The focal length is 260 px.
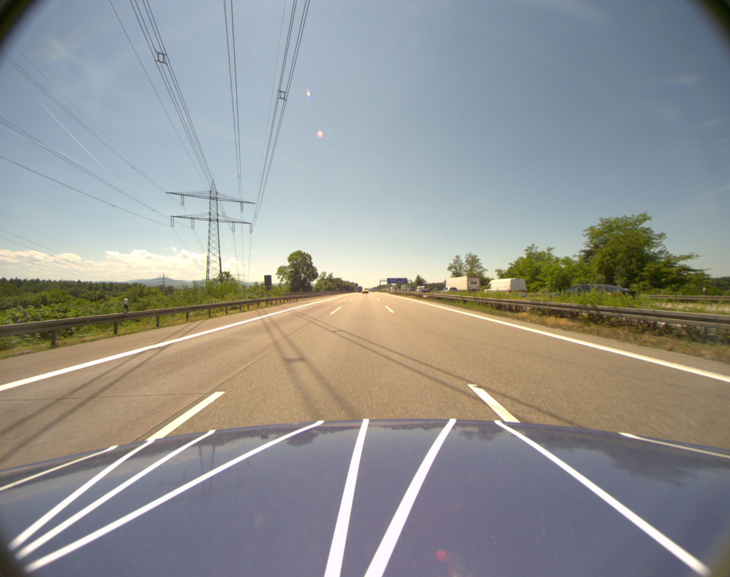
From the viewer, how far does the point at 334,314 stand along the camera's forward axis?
52.8ft

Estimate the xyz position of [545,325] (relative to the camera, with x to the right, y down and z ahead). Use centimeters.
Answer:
(703, 133, 1007)

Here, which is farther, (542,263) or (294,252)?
(294,252)

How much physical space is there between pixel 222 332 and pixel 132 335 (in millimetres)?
3086

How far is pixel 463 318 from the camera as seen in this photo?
12.8 metres

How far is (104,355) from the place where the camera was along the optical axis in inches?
274

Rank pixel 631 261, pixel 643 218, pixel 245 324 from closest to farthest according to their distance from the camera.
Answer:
pixel 245 324 < pixel 631 261 < pixel 643 218

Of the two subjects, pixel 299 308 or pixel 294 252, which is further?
pixel 294 252

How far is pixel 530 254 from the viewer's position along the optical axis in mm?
48210

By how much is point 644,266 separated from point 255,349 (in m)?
40.4

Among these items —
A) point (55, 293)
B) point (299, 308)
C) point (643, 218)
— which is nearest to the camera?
point (299, 308)

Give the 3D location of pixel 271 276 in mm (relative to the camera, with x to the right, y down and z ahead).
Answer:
(-10820, -1727, 29205)

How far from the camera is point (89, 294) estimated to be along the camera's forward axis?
57.3 metres

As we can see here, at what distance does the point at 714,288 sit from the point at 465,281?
30.9 meters

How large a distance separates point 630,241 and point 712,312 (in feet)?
105

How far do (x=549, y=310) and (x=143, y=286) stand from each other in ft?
218

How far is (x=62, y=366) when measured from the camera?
6077mm

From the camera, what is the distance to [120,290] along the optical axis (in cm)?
5087

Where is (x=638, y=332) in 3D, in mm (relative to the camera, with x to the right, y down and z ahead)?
(8146, 1215, 7689)

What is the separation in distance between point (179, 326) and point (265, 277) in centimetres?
1723

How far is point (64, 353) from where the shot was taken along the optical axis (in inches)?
288

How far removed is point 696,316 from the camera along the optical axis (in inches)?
236

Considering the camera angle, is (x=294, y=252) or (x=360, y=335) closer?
(x=360, y=335)
